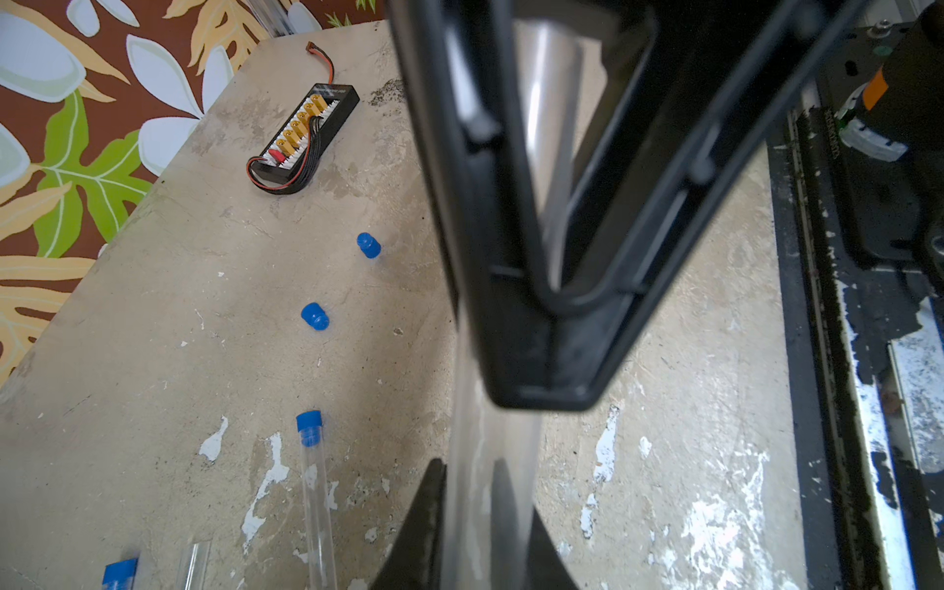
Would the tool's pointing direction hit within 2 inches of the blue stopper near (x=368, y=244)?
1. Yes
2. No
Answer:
2. No
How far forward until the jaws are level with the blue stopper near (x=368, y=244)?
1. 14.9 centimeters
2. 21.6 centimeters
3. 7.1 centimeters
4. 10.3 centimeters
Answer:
2. 21.6 centimeters
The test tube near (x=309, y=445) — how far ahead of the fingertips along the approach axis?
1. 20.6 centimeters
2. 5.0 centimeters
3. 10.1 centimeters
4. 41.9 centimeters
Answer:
3. 10.1 centimeters
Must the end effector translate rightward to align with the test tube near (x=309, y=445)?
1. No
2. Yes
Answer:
1. No
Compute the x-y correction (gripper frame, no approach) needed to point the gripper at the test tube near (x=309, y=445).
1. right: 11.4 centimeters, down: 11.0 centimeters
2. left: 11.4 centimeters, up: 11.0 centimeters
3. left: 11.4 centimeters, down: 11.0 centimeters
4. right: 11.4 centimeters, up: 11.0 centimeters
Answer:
3. left: 11.4 centimeters, down: 11.0 centimeters
